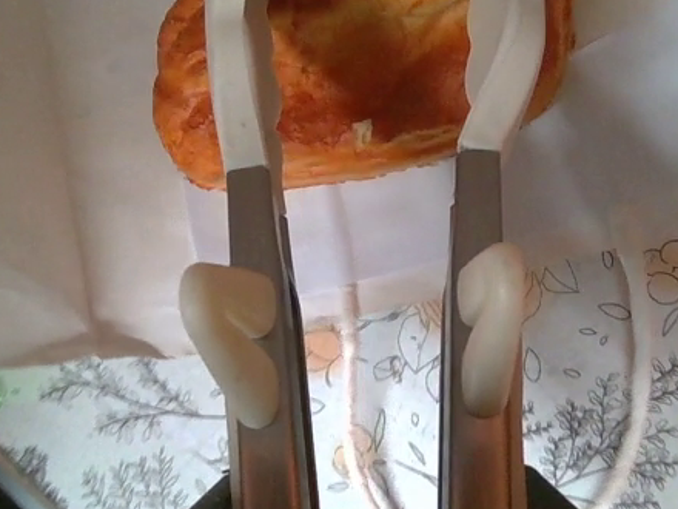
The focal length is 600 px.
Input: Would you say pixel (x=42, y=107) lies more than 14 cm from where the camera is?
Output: Yes.
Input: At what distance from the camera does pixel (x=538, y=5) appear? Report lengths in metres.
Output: 0.111
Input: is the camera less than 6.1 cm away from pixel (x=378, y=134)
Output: No.
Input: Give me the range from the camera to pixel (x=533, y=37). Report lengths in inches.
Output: 4.2
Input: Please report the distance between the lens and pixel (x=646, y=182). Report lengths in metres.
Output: 0.163
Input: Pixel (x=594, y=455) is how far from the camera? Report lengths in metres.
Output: 0.165
